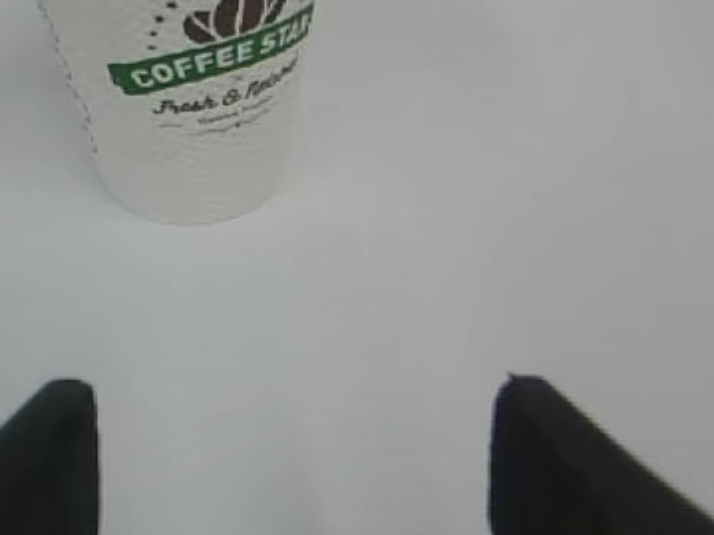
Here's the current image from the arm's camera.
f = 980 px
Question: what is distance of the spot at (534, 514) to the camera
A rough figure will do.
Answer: 10 cm

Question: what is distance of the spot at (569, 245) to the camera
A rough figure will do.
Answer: 28 cm

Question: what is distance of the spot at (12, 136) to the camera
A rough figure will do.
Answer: 29 cm

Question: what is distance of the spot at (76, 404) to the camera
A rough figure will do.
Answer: 11 cm

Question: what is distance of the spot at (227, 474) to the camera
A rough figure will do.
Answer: 22 cm

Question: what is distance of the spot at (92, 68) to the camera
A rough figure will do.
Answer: 23 cm

